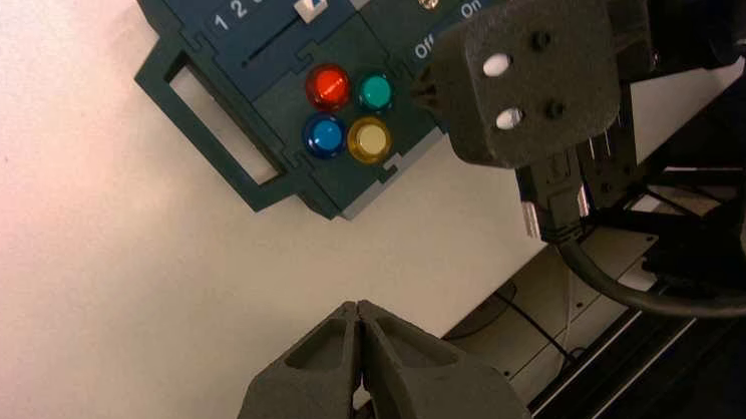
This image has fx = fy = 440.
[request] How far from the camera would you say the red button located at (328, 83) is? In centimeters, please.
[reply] ~29.5 cm
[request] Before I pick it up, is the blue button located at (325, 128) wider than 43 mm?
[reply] no
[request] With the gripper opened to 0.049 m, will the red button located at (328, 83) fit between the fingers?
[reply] yes
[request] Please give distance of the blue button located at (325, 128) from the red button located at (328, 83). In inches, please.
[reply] ~1.2 in
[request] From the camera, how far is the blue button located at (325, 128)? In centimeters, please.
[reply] ~30.1 cm
